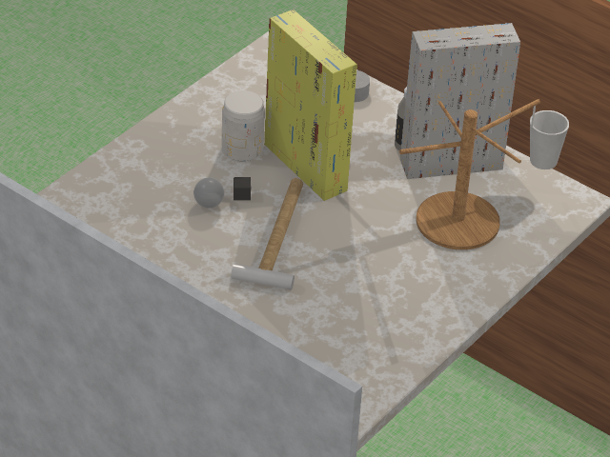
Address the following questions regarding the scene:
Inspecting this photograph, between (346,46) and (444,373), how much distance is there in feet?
2.655

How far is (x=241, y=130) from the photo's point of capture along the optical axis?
12.896 ft

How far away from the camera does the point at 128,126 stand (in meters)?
5.482

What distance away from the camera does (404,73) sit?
14.910ft

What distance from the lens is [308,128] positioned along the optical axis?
3.858m

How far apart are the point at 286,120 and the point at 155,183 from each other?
0.272 m

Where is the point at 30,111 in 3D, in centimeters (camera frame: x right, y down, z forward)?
(-72.1, -30.7, 550.9)

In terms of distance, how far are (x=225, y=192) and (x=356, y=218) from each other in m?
0.253

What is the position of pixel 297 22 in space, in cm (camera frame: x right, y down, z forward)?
(-1.3, -37.7, 382.3)

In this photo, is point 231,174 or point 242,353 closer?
point 242,353

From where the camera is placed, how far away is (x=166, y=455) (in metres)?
3.799

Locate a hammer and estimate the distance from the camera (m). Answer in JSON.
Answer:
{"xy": [273, 247], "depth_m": 3.771}

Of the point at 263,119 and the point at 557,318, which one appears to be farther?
the point at 557,318

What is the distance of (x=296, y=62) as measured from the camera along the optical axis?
3.804 meters

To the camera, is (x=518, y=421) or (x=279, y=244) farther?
(x=518, y=421)

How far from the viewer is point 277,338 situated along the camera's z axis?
342.1 cm

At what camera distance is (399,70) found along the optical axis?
4.549 metres

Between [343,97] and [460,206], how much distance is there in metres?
0.299
